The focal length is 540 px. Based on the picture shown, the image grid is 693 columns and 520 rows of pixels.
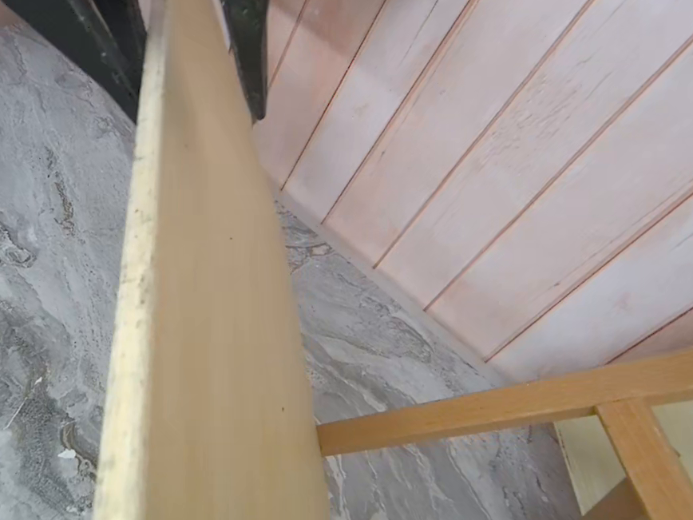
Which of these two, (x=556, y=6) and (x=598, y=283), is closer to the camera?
(x=556, y=6)

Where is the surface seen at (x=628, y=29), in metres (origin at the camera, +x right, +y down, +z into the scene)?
(0.193, -0.157, 0.516)

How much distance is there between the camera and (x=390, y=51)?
58.9cm

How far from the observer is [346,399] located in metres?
0.51

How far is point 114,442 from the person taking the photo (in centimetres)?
7.2

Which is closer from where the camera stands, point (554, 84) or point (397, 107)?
point (554, 84)

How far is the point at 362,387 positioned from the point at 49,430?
0.29 metres

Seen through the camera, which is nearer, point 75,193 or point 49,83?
point 75,193

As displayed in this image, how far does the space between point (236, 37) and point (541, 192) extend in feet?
1.48

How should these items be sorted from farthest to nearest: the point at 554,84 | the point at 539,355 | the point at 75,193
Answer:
1. the point at 539,355
2. the point at 554,84
3. the point at 75,193

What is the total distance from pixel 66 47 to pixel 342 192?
0.51 metres

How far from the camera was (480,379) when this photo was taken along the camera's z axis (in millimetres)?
614

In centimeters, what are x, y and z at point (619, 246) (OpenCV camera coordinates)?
(21.5, -0.7, 57.3)

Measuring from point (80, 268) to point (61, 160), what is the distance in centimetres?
14.4

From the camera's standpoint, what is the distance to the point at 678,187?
0.54 meters

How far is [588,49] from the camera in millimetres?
530

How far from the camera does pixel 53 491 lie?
1.077ft

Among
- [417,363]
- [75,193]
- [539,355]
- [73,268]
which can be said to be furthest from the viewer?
[539,355]

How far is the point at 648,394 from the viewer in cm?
31.1

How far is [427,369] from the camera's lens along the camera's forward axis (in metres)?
0.59

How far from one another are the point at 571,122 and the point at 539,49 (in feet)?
0.21

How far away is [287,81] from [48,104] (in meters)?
0.28

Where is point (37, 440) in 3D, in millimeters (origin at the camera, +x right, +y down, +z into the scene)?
(-223, 125, 343)
